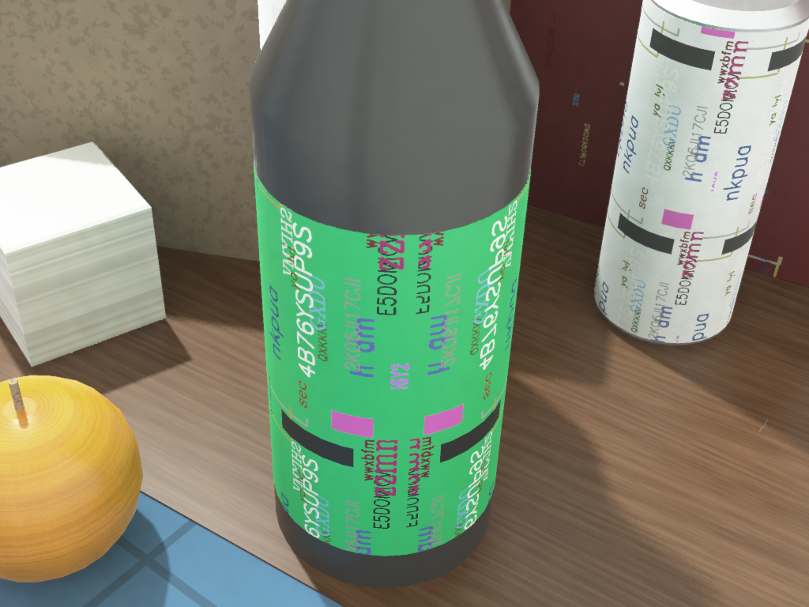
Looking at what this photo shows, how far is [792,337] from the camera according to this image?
435 mm

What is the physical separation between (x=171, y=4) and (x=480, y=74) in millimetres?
189

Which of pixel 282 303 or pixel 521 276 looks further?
pixel 521 276

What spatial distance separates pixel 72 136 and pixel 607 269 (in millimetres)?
213

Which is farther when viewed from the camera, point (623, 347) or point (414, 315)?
point (623, 347)

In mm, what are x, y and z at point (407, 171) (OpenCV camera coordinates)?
(1, -29, 248)

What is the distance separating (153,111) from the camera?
0.429m

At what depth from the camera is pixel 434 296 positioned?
10.67 inches

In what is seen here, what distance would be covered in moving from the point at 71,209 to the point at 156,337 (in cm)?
5.8

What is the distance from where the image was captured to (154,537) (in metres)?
0.351

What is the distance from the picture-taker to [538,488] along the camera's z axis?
1.216 feet

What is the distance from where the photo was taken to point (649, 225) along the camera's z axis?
396mm

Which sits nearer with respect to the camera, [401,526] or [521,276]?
[401,526]

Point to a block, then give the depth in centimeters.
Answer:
(74, 254), 39.2 centimeters

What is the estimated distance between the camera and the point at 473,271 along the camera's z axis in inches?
10.72

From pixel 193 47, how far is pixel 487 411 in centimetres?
18.4

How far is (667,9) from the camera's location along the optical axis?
353mm

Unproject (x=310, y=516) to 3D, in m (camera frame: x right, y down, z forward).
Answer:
(-0.027, 0.062, 0.329)
